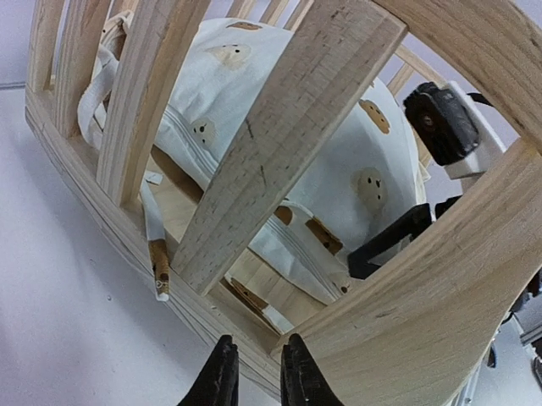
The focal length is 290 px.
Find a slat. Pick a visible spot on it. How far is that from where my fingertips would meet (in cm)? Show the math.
Where the fingertips would meet: pixel (261, 347), depth ≈ 9.3 cm
Slat: pixel (317, 82), depth ≈ 7.6 cm
Forward = object depth − fingertip depth = 7.6 − 9.3 = -1.7 cm
Right of the fingertips ≈ 1.6 cm
Down from the fingertips ≈ -8.5 cm
Distance = √(forward² + right² + down²) = √((-1.7)² + 1.6² + (-8.5)²) = 8.8 cm
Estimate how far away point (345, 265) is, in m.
0.197
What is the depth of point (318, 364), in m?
0.123
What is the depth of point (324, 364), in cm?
12.0
